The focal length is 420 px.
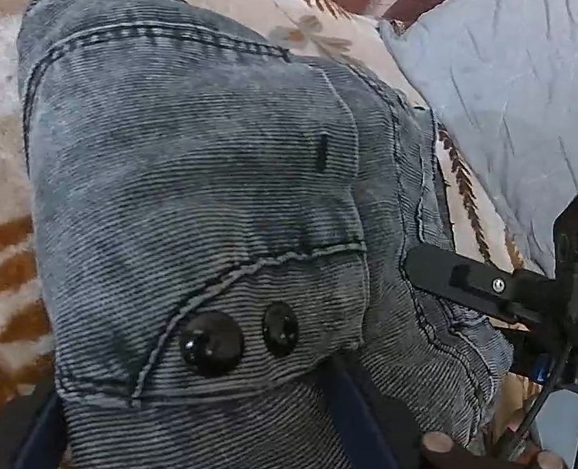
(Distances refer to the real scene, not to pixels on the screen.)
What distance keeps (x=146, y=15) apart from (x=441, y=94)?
0.498m

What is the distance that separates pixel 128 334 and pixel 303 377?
0.153ft

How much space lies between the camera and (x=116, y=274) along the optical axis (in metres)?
0.085

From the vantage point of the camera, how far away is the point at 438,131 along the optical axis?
49.1cm

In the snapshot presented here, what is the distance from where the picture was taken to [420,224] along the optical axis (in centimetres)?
17.1

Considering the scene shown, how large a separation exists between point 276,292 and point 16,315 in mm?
78

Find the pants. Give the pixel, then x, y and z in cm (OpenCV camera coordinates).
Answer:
(197, 213), at (-2.1, -0.5, 9.6)

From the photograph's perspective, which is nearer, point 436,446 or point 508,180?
point 436,446

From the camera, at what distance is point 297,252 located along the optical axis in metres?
0.110

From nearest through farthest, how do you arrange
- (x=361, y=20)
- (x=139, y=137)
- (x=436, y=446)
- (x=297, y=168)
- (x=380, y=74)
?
(x=436, y=446), (x=139, y=137), (x=297, y=168), (x=380, y=74), (x=361, y=20)

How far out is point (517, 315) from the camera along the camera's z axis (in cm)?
14.6

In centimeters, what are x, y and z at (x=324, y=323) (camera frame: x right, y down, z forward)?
(1.0, 2.3, 11.0)

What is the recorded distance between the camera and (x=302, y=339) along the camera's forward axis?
0.340ft

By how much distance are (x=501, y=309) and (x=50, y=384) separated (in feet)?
0.509

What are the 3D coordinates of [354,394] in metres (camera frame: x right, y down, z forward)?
(0.017, 0.037, 0.094)

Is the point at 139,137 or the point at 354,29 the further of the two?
the point at 354,29

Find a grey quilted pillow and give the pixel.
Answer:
(553, 104)

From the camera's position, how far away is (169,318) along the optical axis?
0.085 metres

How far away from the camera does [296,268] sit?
109mm
